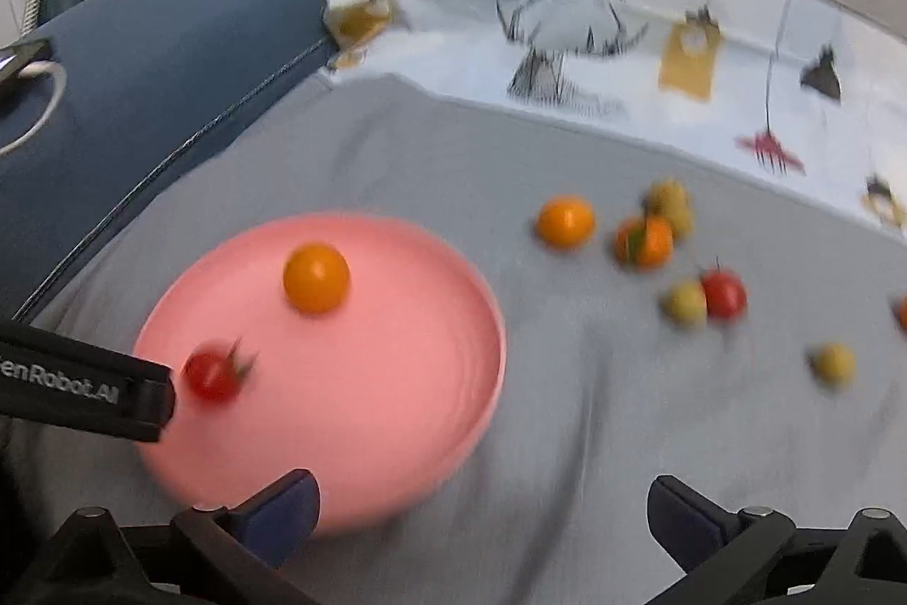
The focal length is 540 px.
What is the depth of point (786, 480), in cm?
25.0
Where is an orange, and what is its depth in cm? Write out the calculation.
Position in the image: (317, 278)
Endpoints: (282, 285), (350, 272)
Size in pixels = √((350 - 282)² + (285 - 272)²) = 69 px
Actual size ≈ 4.0 cm
Distance from the camera = focal length × actual size / size in pixels = 540 × 4.0 / 69 = 31.3 cm
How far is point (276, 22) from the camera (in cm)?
41.7
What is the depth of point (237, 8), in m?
0.366
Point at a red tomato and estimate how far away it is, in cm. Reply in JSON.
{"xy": [212, 374], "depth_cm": 24.3}
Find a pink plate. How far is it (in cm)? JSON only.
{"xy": [403, 416], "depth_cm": 26.0}
